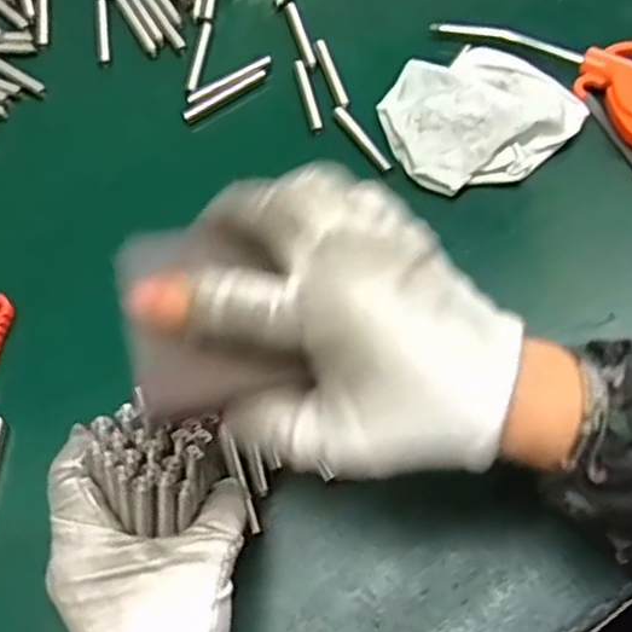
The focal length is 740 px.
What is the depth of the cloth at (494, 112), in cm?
43.7
